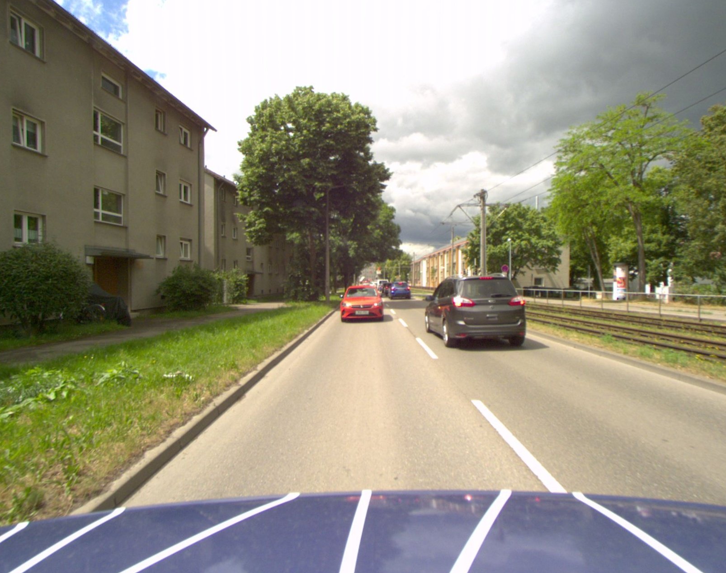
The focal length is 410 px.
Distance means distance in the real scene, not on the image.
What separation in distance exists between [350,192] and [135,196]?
16068 mm

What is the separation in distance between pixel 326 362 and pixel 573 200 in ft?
101

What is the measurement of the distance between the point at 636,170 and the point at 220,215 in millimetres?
31221

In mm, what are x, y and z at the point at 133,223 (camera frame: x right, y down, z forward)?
(-8897, -2439, 16050)

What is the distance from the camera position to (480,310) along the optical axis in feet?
27.7

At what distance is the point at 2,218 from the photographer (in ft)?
36.1

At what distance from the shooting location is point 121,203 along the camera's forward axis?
15.8 metres

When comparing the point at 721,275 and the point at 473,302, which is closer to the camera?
the point at 473,302

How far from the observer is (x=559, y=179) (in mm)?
30165

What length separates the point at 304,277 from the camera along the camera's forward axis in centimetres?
2788

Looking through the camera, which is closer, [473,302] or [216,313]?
[473,302]

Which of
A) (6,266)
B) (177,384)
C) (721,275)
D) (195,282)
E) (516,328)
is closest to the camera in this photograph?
(177,384)

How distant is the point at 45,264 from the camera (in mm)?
9694

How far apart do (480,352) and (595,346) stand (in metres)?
2.71

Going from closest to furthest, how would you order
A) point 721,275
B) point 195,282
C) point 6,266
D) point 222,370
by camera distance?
1. point 222,370
2. point 6,266
3. point 195,282
4. point 721,275

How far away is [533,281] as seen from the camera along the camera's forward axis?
187 ft

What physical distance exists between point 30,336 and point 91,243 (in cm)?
475

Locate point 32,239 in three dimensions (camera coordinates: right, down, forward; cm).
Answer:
(-961, -135, 1211)

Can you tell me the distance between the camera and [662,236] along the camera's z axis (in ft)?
127

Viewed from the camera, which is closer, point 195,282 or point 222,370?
point 222,370

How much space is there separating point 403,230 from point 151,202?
2936 centimetres

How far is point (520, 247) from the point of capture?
4957 cm

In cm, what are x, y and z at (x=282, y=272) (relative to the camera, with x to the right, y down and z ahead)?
(-901, -150, 4635)
